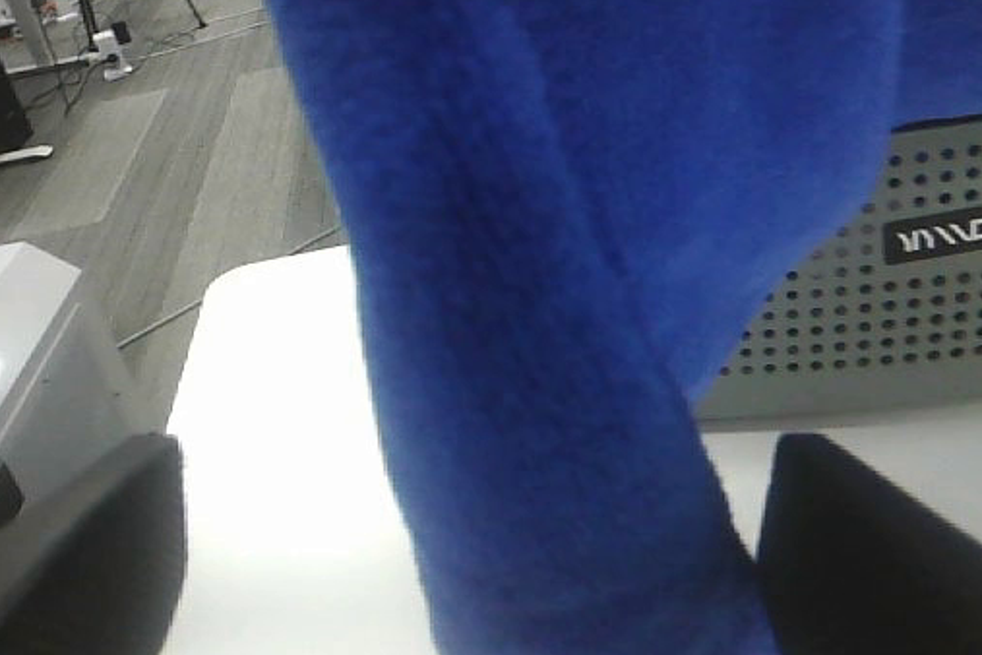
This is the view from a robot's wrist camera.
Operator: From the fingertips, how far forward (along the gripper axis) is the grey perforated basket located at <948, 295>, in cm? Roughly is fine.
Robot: 27
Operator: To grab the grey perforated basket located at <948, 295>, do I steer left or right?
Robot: right
